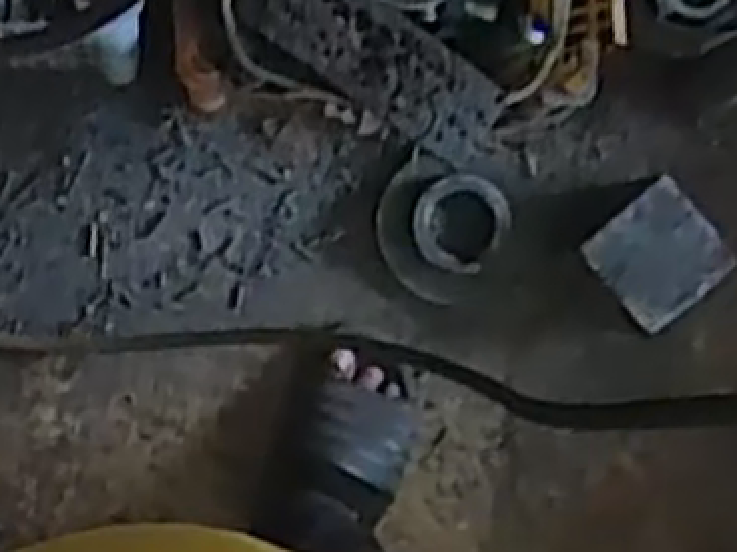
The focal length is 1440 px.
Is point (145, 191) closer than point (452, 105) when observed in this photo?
No

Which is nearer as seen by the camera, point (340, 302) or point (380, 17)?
point (380, 17)

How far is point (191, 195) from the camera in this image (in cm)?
124.0

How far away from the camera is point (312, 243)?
49.27 inches

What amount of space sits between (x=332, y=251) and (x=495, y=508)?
0.268 m

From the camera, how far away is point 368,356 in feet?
4.034

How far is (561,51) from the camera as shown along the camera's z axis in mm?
1156

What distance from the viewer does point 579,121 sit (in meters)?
1.270

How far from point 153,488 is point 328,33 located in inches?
17.02

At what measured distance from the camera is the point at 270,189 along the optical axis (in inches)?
49.20

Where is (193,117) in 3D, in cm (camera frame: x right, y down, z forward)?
(-15.0, -13.6, 123.0)

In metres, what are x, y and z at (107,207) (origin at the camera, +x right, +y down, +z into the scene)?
(-0.224, -0.059, 1.227)

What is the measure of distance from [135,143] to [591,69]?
0.383m

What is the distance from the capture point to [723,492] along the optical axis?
1.306m

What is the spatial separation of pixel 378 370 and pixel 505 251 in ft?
0.481

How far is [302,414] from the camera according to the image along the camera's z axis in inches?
48.01

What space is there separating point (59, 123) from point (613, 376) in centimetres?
52.0

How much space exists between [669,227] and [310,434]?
1.112ft

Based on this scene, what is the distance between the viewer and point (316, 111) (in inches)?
49.01

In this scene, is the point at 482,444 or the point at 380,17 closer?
the point at 380,17

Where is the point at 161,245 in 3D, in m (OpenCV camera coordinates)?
(-0.179, -0.026, 1.238)
